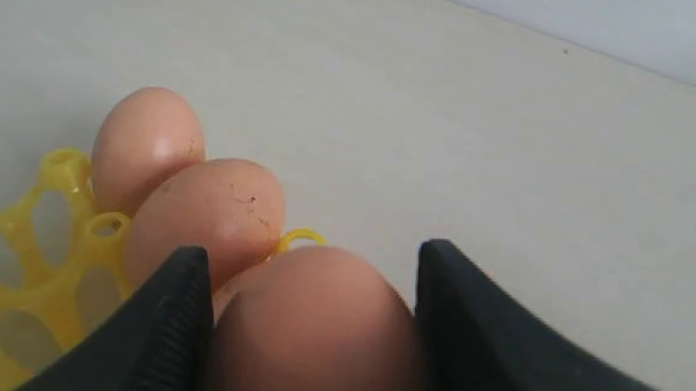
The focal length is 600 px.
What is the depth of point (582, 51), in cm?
38.2
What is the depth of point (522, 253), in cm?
25.8
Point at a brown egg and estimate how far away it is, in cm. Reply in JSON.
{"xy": [224, 205], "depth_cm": 18.7}
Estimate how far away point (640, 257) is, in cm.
25.7
